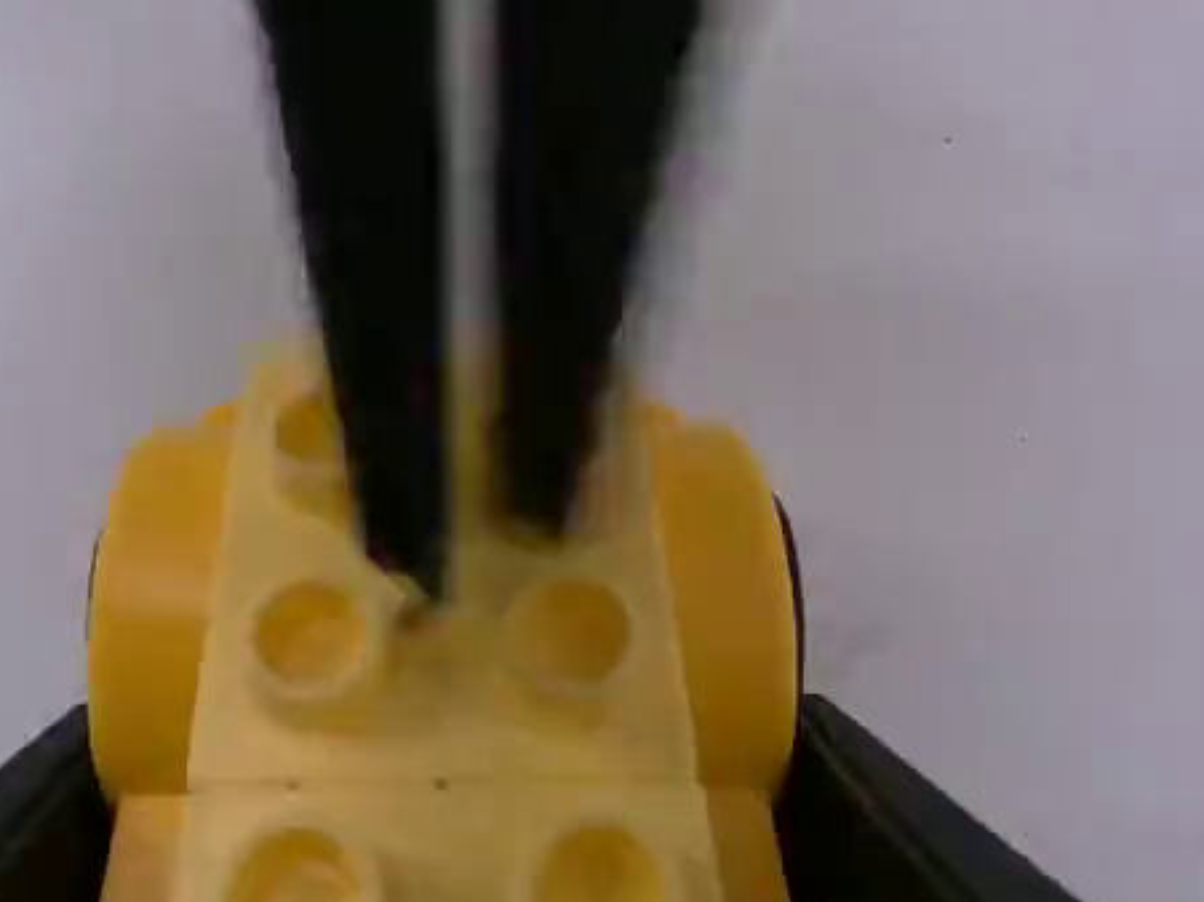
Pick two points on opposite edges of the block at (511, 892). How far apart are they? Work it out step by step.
Physical span ≈ 3.2 cm
Endpoints: (174, 892), (716, 892)
Apparent span = 716 − 174 = 542 px
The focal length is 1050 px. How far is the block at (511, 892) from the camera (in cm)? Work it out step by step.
Distance = focal length × physical span ÷ apparent span = 1050 × 3.2 ÷ 542 = 6.2 cm
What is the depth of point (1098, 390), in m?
0.137
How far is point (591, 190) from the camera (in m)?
0.055
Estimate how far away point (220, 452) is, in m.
0.087
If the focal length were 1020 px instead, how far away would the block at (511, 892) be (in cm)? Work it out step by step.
Distance = focal length × physical span ÷ apparent span = 1020 × 3.2 ÷ 542 = 6.0 cm
